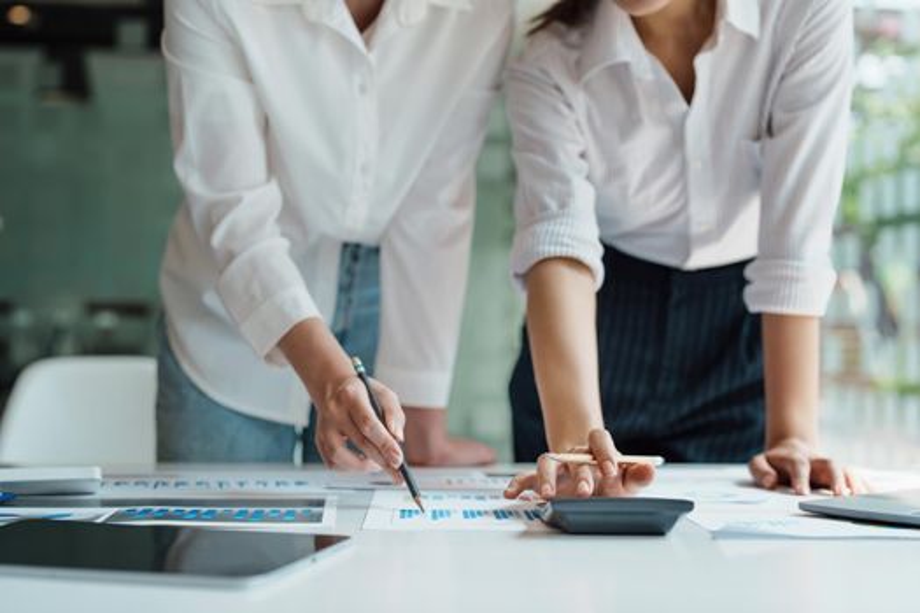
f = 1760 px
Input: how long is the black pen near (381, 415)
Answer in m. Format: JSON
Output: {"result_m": 0.18}
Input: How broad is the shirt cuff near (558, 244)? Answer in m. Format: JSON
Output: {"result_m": 0.10}
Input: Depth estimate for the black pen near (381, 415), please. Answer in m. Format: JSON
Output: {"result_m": 1.81}
